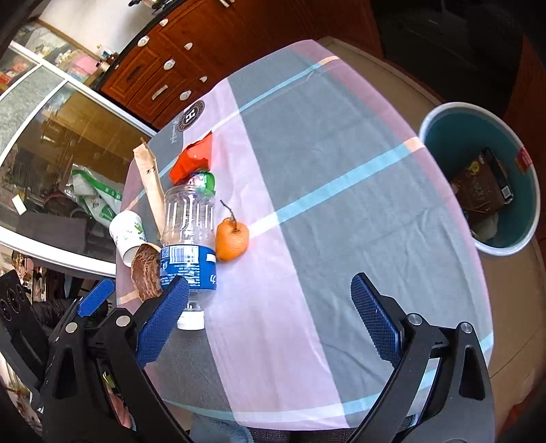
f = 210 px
Q: Need to know the nearer one: pixel (430, 152) or pixel (182, 228). Tell me briefly.
A: The nearer one is pixel (182, 228).
Q: Depth reading at pixel (427, 320)? Tell me briefly.
A: It's roughly 123 millimeters from the lens.
Q: Which one is more distant from the lens: pixel (366, 381) or pixel (225, 111)? Tell me briefly.
A: Looks like pixel (225, 111).
Q: What's the camera's distance to pixel (314, 248)? Tell me briefly.
A: Looks like 192 millimeters.
